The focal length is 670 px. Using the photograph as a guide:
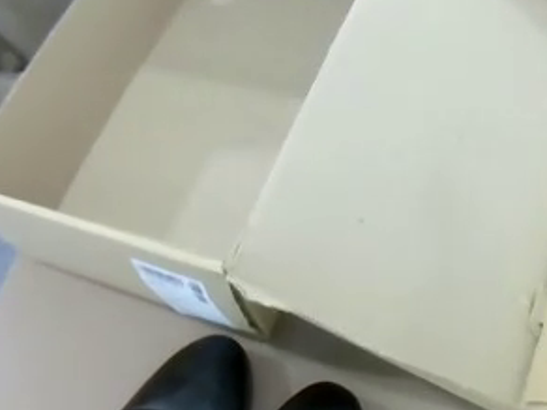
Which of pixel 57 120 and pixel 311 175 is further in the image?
pixel 57 120

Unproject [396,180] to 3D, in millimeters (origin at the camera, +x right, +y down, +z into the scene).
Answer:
(74, -16, 408)

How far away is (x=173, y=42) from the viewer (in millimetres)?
595

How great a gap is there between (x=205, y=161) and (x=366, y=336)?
228mm

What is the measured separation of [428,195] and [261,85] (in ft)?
0.682

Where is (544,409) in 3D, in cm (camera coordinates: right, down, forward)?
(16.6, 12.3, 37.7)

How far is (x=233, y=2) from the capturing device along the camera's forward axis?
0.623 metres

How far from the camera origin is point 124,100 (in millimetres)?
561

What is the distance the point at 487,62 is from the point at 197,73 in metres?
0.242

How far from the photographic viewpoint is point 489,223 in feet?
1.423

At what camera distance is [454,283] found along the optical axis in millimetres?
407

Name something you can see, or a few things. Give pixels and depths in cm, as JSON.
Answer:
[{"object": "box", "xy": [220, 66], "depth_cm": 58.0}]

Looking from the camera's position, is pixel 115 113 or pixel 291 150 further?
pixel 115 113

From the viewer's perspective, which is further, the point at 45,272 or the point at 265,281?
the point at 45,272

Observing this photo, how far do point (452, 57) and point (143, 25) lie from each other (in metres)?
0.266

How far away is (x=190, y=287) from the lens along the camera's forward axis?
0.391 meters

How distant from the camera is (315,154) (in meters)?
0.395

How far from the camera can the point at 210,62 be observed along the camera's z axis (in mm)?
582
